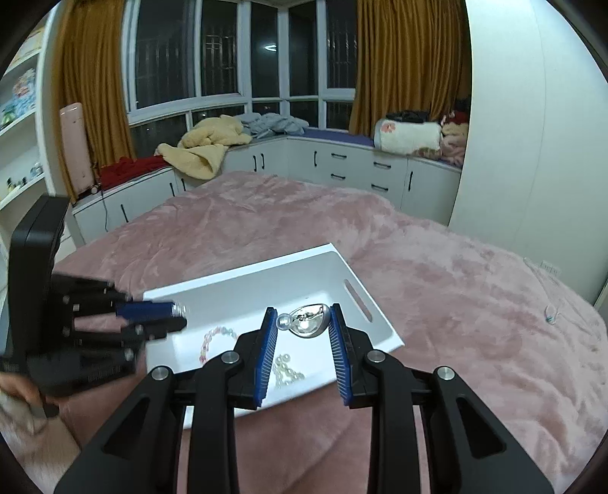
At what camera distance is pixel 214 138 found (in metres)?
1.39

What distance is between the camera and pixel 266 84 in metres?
2.10

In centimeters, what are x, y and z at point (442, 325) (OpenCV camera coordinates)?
(25.5, 13.4, 36.1)

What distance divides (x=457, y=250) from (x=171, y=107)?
7.157 ft

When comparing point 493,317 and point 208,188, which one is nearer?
point 493,317

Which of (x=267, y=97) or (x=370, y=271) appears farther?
(x=267, y=97)

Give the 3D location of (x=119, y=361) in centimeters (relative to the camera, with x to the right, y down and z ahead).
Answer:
(-11.9, 7.0, 10.2)

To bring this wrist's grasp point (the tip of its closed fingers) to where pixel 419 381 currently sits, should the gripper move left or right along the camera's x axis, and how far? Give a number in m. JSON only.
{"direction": "right", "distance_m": 0.040}

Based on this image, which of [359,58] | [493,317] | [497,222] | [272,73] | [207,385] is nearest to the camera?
[207,385]

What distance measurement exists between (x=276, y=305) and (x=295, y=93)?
8.938ft

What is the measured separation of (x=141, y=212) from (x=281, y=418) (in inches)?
55.10

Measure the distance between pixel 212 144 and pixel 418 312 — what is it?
5.133ft

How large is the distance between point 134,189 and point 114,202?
144mm

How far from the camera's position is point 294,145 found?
1.86m

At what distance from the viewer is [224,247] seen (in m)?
0.57

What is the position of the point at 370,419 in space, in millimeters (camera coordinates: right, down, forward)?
(89, 226, 247)

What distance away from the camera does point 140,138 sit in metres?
1.41

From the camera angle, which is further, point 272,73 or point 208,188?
point 272,73

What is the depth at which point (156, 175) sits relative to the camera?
3.764 ft

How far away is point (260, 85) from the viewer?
205.5 centimetres

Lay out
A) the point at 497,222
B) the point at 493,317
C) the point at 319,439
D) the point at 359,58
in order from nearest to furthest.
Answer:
1. the point at 319,439
2. the point at 493,317
3. the point at 497,222
4. the point at 359,58

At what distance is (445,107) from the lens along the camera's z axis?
49.68 inches

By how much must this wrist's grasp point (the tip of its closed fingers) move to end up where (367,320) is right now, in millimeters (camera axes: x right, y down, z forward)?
(88, 58, 180)

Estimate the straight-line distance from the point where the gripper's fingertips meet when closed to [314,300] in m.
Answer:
0.28

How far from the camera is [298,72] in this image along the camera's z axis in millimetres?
2132

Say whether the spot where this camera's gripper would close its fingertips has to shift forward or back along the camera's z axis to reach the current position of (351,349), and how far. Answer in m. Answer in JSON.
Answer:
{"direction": "back", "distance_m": 0.045}

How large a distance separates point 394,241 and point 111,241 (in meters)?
0.93
